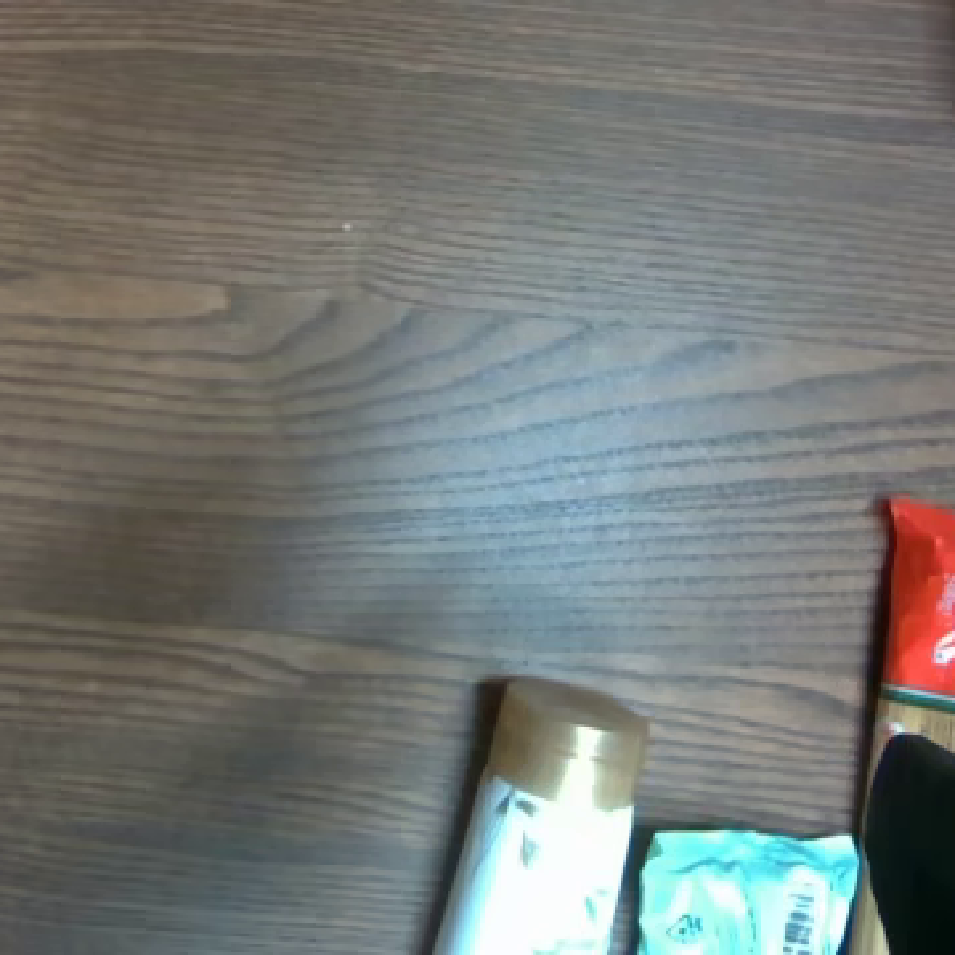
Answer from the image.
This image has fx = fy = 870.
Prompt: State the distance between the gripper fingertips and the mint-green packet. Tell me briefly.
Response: Approximately 242 mm.

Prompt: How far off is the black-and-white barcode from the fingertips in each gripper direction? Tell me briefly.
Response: About 132 mm right, 180 mm down and 123 mm forward.

